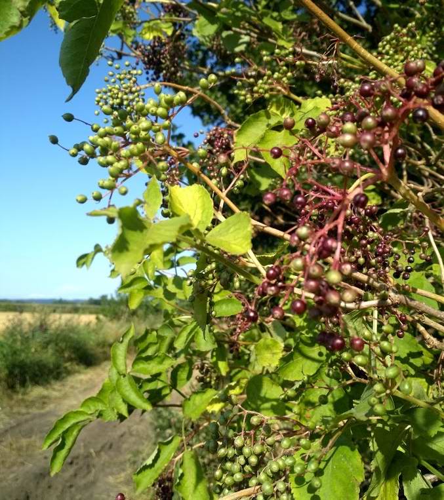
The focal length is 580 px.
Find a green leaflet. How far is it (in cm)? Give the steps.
Pixel: (155, 463)
Edges: (136, 488), (178, 436)
Size in pixels = √((178 − 136)² + (488 − 436)²) = 67 px
True size ≈ 6.5 cm
Distance from the camera = focal length × true size ÷ size in pixels = 580 × 6.5 ÷ 67 = 56.3 cm
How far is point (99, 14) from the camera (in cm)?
40.3
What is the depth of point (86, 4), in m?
0.402
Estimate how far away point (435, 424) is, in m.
0.408
